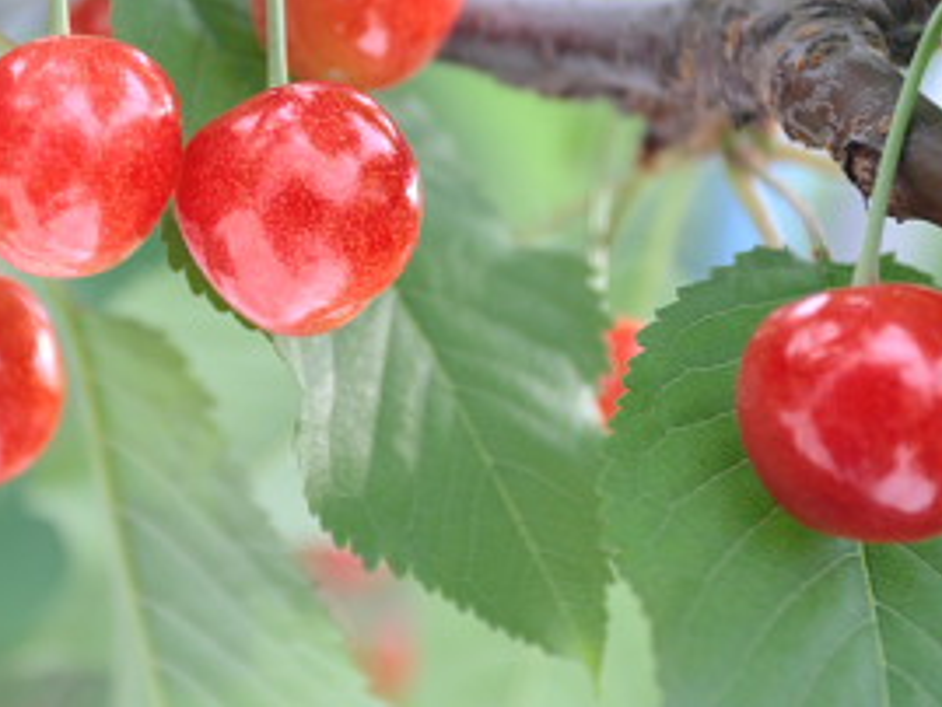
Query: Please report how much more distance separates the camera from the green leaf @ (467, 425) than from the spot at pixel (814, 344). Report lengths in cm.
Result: 4.7
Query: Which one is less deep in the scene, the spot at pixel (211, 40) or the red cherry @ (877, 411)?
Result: red cherry @ (877, 411)
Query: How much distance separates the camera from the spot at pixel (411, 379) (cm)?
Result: 27.3
